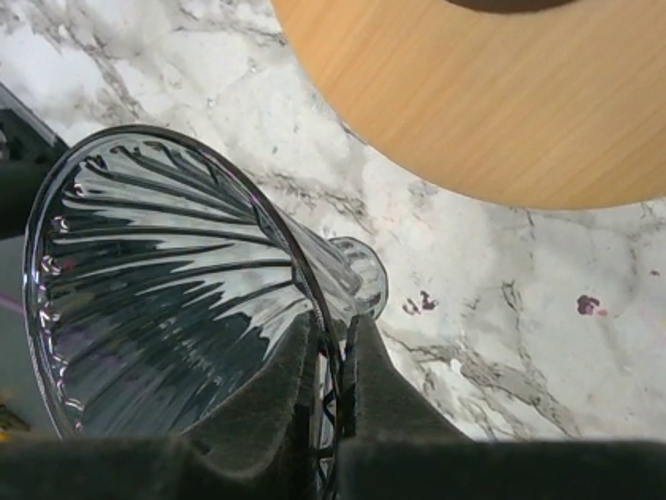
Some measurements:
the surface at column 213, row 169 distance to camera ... 0.143 metres
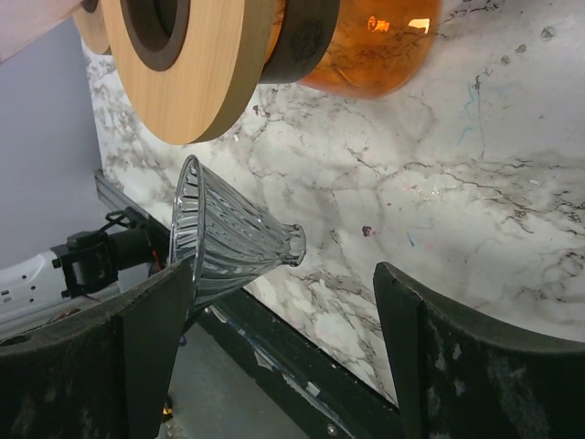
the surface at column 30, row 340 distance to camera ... 0.072 metres
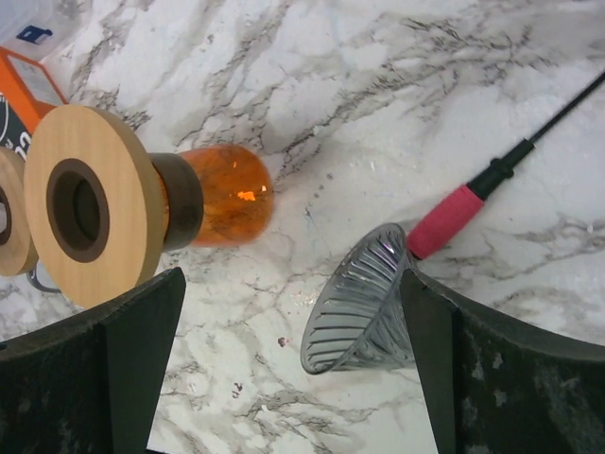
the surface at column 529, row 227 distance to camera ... 0.229 metres
